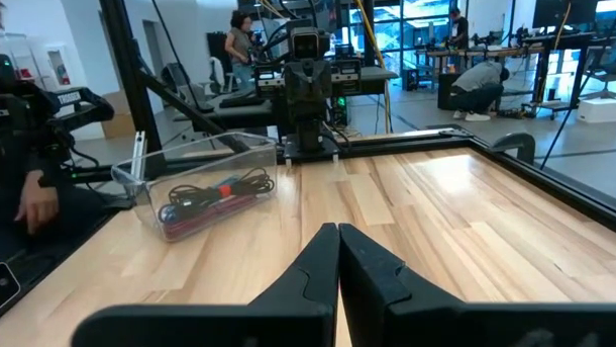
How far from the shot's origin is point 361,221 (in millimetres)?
478

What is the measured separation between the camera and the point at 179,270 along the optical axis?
0.406 metres

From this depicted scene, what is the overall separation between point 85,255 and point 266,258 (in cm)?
26.7

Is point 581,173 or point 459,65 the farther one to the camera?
point 459,65

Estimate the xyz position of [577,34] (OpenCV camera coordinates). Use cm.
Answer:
(302.2, -155.2, 363.0)

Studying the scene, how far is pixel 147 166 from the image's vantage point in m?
0.711

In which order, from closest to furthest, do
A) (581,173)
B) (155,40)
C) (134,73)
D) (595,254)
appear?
(595,254) < (134,73) < (581,173) < (155,40)

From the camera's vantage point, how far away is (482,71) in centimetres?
393.3

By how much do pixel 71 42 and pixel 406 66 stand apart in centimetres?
483.6

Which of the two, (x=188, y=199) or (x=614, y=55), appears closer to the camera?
(x=188, y=199)

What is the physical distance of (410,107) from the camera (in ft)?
15.580

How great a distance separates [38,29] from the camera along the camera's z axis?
14.097 ft

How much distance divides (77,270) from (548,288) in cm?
55.5

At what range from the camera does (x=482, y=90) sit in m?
3.949

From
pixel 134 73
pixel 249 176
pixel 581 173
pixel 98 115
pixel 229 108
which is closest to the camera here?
pixel 249 176

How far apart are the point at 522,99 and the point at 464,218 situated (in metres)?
4.848

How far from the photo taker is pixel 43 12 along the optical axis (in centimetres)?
427.4

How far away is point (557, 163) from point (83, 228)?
10.746 feet

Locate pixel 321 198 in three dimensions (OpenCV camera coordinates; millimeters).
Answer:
(24, 44, 566)

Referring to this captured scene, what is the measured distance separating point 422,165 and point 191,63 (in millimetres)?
5113

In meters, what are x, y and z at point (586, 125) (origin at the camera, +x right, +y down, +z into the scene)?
(3.101, -0.529, 3.583)

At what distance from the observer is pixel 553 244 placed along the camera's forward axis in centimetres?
38.3

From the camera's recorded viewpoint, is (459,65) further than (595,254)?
Yes
